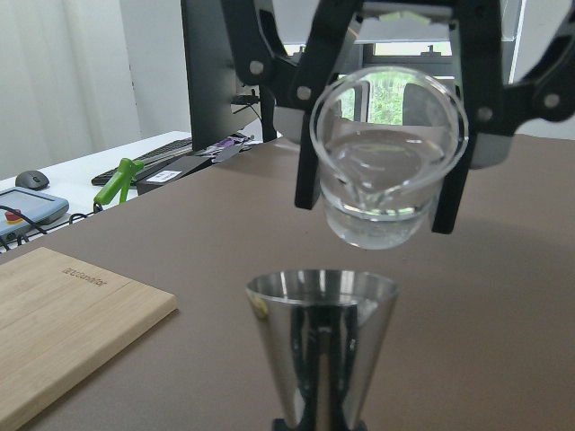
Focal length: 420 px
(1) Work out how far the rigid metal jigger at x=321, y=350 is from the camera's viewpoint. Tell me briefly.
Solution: Estimated at 10.8 centimetres.
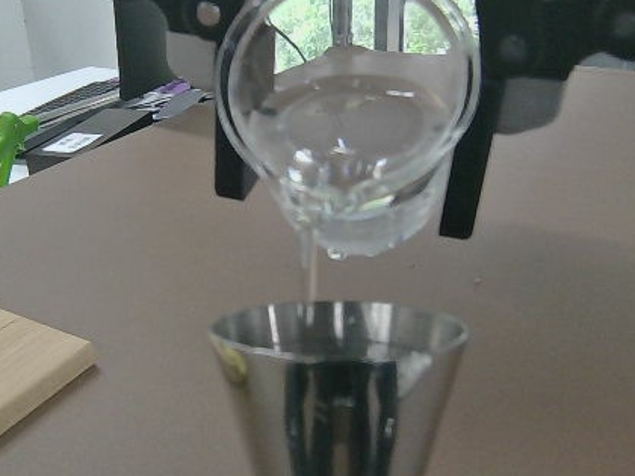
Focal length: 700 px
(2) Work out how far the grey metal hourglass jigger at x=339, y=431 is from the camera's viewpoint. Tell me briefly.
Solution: Estimated at 11.0 centimetres.
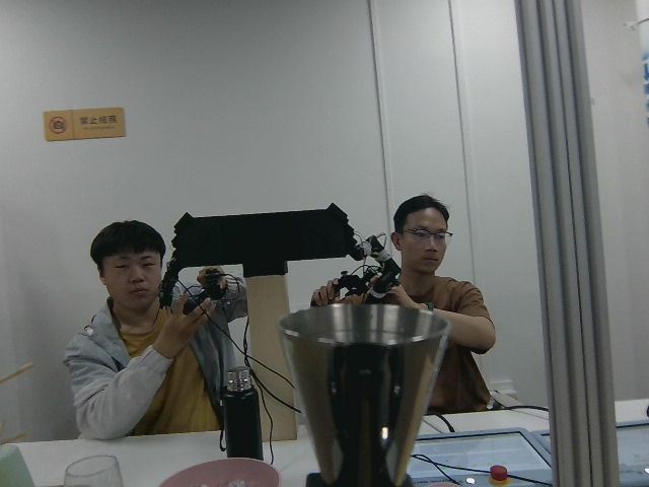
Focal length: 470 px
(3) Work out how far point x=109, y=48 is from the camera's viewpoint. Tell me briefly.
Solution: Estimated at 236.1 centimetres.
